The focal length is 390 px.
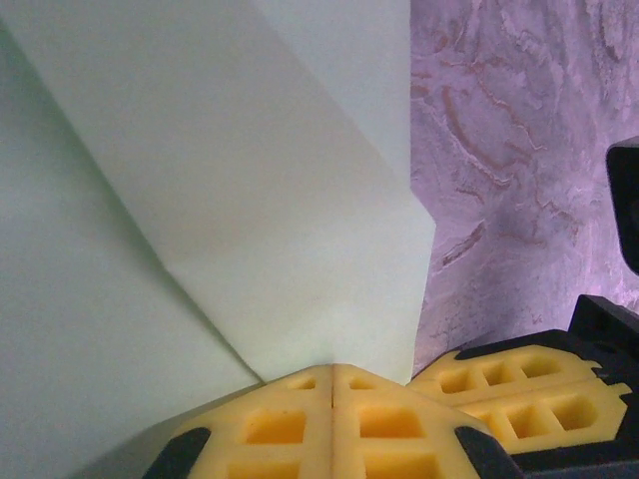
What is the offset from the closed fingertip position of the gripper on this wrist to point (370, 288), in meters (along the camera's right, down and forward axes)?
(0.010, -0.023, 0.002)

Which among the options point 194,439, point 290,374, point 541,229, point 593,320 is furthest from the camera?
point 541,229

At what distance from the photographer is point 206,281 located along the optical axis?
67 millimetres

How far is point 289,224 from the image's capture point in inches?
2.88

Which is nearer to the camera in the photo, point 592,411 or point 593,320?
point 592,411

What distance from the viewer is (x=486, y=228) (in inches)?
5.26

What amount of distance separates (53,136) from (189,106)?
0.018 m

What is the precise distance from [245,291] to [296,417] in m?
0.025

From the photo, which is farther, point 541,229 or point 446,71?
point 541,229

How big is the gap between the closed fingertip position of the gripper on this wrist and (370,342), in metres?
0.016

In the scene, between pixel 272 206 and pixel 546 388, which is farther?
pixel 546 388

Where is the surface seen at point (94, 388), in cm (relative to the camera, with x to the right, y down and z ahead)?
(-3.7, 2.4, 6.2)

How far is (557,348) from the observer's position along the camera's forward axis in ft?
0.393

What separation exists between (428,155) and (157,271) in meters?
0.074

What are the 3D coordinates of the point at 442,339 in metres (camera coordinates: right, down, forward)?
(0.040, 0.034, 0.132)

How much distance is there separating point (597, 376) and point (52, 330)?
12.5 cm

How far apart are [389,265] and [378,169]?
0.083 feet

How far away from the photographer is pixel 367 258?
0.092 meters

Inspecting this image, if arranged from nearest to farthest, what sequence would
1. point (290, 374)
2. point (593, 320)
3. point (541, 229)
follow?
point (290, 374)
point (593, 320)
point (541, 229)

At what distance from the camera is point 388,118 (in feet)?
0.287

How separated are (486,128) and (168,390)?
0.362 feet

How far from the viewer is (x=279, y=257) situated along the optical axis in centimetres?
7.4

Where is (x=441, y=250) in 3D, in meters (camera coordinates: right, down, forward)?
(0.036, 0.003, 0.119)

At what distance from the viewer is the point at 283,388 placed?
0.077 metres

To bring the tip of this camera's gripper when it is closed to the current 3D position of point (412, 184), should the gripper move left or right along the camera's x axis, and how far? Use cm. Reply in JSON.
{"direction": "right", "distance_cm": 2.2}

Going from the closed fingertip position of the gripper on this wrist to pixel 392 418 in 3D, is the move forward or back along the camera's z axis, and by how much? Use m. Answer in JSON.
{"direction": "back", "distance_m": 0.021}

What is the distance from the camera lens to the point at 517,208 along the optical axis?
0.476 ft
